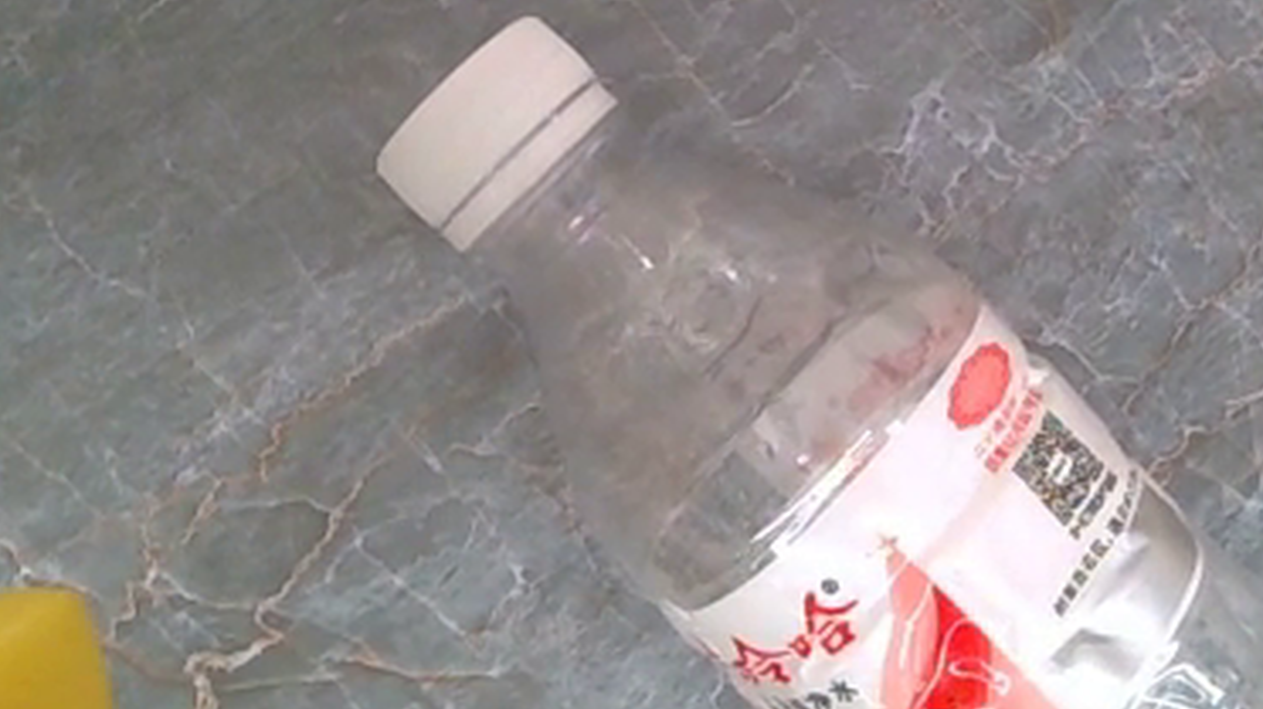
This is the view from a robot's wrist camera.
If you edit the photo so the white cap located at (527,100) and the red-and-white label located at (979,602) trade places, would the white cap located at (527,100) then be on the right or left of the red-and-white label located at (979,602)?
Right.
If the red-and-white label located at (979,602) drifted to the right in the image, would it gain clearance from the white cap located at (527,100)?
Yes.
Shooting from very close at one fixed distance, which of the red-and-white label located at (979,602) or the white cap located at (527,100) would need fewer photos stitched together to cover all of it?
The white cap.
Would placing the white cap located at (527,100) require less free space than placing the red-and-white label located at (979,602)?
Yes.
